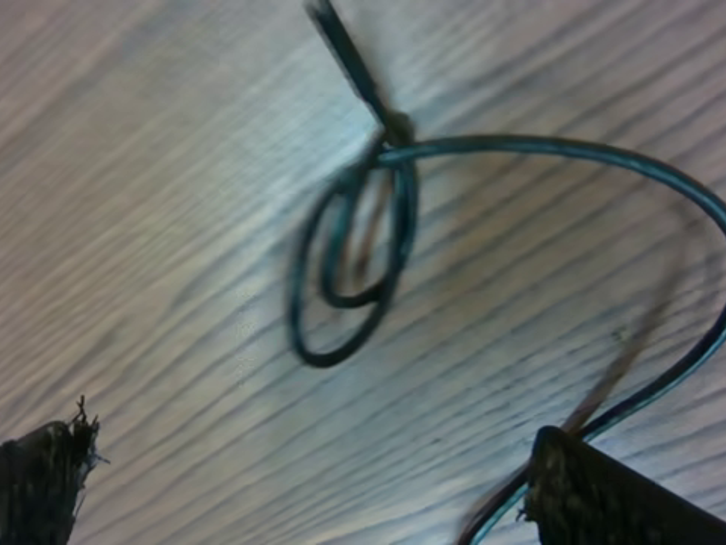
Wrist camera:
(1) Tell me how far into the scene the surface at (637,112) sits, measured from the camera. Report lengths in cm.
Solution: 15.7 centimetres
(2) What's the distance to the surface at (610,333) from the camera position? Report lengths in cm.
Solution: 17.2 centimetres
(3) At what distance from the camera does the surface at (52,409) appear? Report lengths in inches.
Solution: 8.2 inches
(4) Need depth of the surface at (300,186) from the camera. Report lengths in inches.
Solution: 6.9 inches
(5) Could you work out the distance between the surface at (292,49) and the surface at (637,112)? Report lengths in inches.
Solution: 4.4 inches
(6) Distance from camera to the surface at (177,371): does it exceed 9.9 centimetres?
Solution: yes
